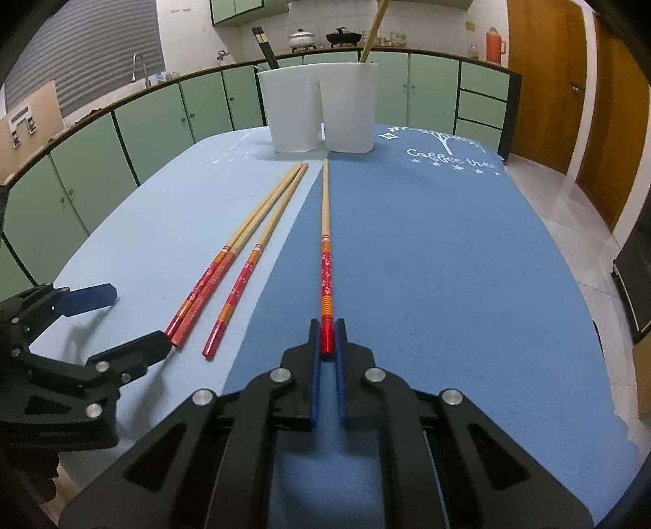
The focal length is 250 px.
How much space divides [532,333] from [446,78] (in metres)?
1.89

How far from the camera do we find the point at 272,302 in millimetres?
148

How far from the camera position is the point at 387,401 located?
0.215ft

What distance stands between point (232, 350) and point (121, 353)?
6.3 centimetres

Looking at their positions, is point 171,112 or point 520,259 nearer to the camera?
point 520,259

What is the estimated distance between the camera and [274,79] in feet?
0.78

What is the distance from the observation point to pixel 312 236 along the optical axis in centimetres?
18.7

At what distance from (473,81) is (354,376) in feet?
6.46

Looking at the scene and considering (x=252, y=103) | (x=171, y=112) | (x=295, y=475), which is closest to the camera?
(x=295, y=475)

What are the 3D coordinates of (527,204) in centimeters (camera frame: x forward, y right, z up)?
(21.1, 23.2, 7.2)

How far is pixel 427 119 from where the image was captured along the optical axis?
1.52m

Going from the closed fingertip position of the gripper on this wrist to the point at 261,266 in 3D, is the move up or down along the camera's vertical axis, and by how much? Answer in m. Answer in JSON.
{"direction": "up", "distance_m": 0.036}

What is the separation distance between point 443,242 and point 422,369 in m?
0.10

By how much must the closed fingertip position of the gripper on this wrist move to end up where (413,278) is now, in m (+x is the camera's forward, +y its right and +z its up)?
(0.023, 0.055, 0.029)

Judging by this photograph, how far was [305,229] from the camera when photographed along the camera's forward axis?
0.19 metres

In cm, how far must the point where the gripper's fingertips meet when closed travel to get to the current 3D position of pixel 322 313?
1.3

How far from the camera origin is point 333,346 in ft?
0.39

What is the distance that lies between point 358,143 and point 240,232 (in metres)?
0.20

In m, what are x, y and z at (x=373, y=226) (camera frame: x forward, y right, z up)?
(0.191, 0.037, 0.031)

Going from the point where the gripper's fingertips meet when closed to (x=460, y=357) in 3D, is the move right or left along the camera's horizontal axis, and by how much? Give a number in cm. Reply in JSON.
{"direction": "right", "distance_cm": 7.0}

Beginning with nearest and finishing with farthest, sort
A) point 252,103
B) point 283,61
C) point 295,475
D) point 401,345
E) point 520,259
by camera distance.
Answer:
point 295,475, point 401,345, point 520,259, point 283,61, point 252,103

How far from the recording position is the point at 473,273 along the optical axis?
15.1 centimetres

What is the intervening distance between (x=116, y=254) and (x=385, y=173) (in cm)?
31.2

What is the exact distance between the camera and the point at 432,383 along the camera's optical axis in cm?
10.5

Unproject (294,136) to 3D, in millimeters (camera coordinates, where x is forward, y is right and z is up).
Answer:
(301, -42, 174)

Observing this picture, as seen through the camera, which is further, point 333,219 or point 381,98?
point 381,98
